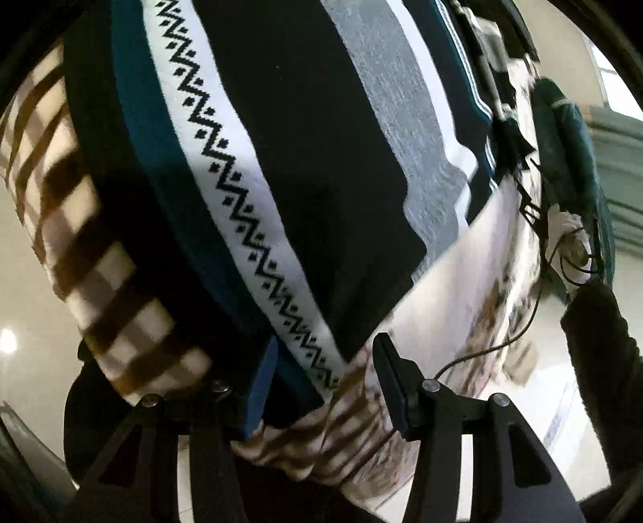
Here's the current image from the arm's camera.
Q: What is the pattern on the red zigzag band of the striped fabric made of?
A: The zigzag is black on white, not red.
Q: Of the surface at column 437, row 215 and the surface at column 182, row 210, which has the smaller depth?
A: I'd say the surface at column 182, row 210.
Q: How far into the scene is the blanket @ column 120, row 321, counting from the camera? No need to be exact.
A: The blanket @ column 120, row 321 sits about 69 mm away.
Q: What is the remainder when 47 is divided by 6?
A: The remainder is 5.
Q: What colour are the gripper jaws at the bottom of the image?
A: The gripper jaws are black.
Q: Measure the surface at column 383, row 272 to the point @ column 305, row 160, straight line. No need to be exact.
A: The distance is about 78 mm.
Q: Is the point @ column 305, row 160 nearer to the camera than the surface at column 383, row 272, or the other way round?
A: Closer: the point @ column 305, row 160
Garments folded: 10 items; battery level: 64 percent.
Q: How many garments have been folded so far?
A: According to the status line, 10 items have been folded.
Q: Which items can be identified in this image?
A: The image shows a striped patterned fabric, a brown and cream checked fabric, a dark cable, dark green fabric and black gripper jaws.
